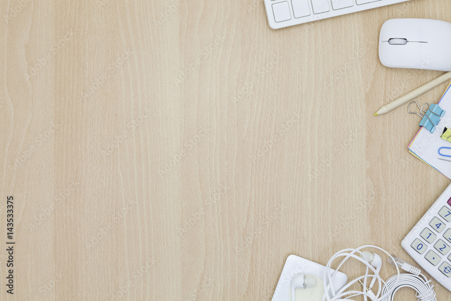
- Looking at this photo, what's the depth of the blue binder clip at (428, 115)?
Options: 42.5 cm | 65.7 cm
- 42.5 cm
- Looking at this photo, what's the depth of the white earphone at (373, 263)?
Options: 86.1 cm | 20.8 cm | 175.5 cm | 42.3 cm
- 42.3 cm
- Looking at this photo, what's the depth of the spot at (155, 243)?
Options: 44.0 cm | 22.2 cm
- 44.0 cm
- Looking at this photo, what's the depth of the spot at (53, 189)?
Options: 9.1 cm | 44.1 cm | 26.1 cm | 15.4 cm
- 44.1 cm
- Looking at this photo, what's the depth of the spot at (81, 34)?
Options: 94.7 cm | 44.0 cm
- 44.0 cm
- Looking at this photo, what's the depth of the spot at (344, 81)?
Options: 25.2 cm | 43.7 cm | 14.6 cm
- 43.7 cm
- I'm wondering how far the blue binder clip at (428, 115) is from the white earphone at (373, 263).
Options: 10.8 cm | 7.3 cm | 15.9 cm
- 15.9 cm
